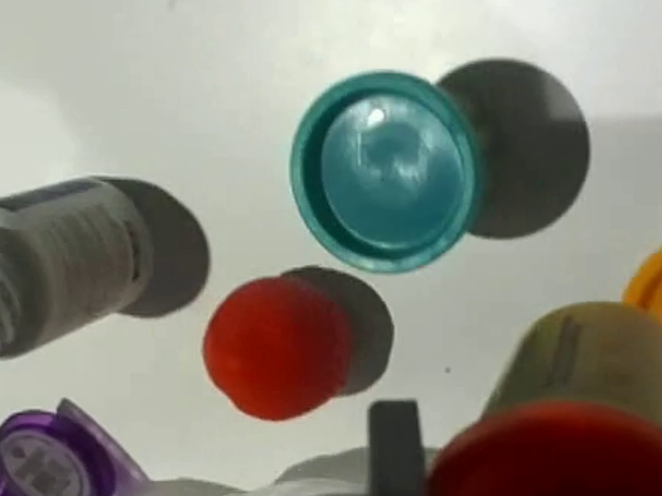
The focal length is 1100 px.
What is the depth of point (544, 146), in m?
0.32
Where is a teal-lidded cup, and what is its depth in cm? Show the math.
Position in the image: (387, 150)
Opposite edges: (387, 72), (387, 271)
Apparent size = 271 - 72 = 199 px
Real size ~ 5.1 cm
Distance from the camera = focal length * real size / apparent size = 1100 * 5.1 / 199 = 28.2 cm
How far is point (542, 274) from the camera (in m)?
0.33
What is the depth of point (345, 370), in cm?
34.3
